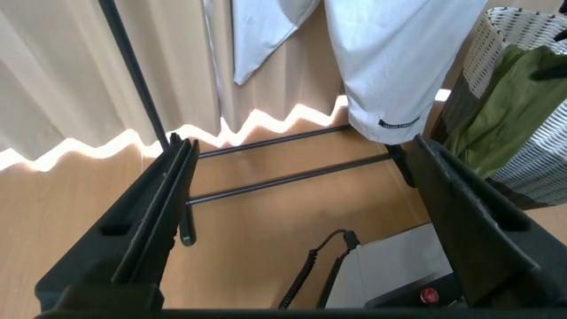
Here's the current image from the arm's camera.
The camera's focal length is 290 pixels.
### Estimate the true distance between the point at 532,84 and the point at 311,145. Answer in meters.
about 0.620 meters

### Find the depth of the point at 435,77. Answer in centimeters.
about 59.4 centimeters

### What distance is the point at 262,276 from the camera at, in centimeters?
about 78.7 centimeters

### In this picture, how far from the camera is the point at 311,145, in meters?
about 1.041 meters

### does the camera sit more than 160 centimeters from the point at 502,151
no

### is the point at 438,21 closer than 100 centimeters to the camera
yes

